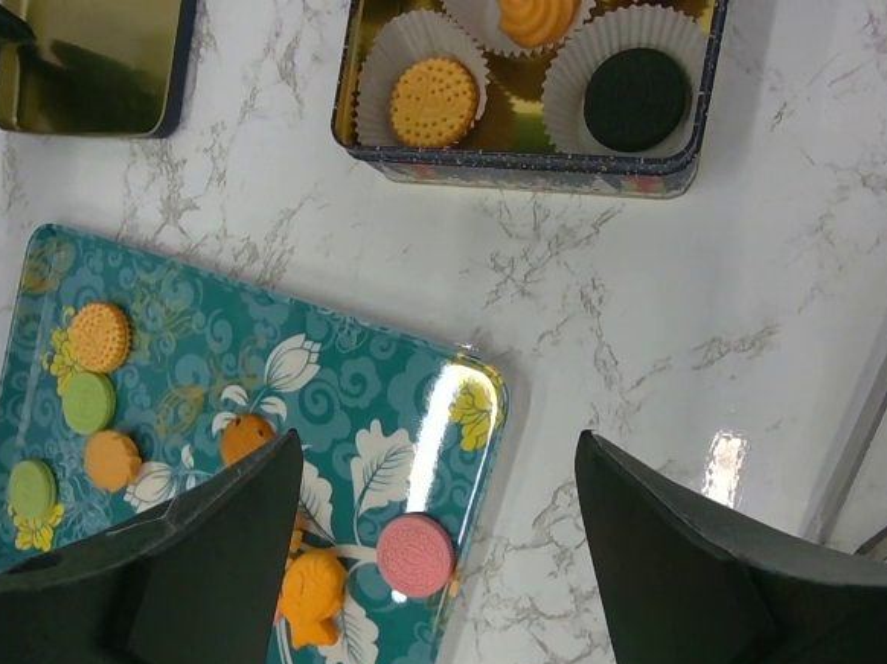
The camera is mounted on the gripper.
Input: Which direction, left or right, would the paper cup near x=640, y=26 need to go to end up on the other side of the pink cookie near x=413, y=549 as seen by the camera?
Output: left
Input: In a horizontally flipped print of this photo, which half, right or left, should you tell a friend to check for the paper cup?
Output: left
Input: Sideways bump of the orange flower cookie near x=535, y=23 with the gripper: leading edge is left or right, camera view?
Output: right
